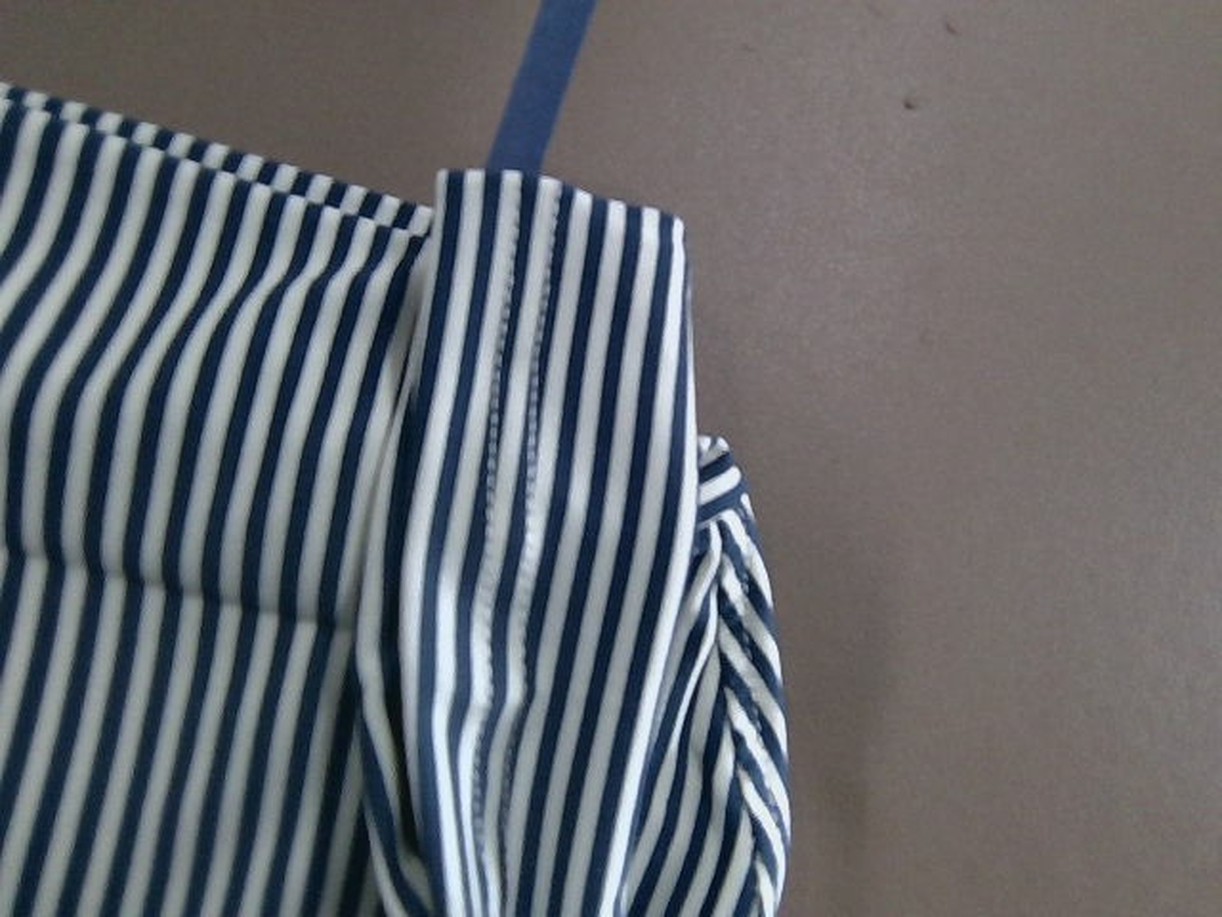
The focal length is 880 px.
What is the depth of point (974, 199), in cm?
18.7
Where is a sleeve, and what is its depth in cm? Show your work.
Location: (569, 667)
Opposite edges: (371, 542), (757, 542)
Size in pixels = 757 − 371 = 386 px
Actual size ≈ 6.8 cm
Depth = focal length × actual size / size in pixels = 880 × 6.8 / 386 = 15.5 cm
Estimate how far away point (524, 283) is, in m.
0.147
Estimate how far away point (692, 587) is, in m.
0.155
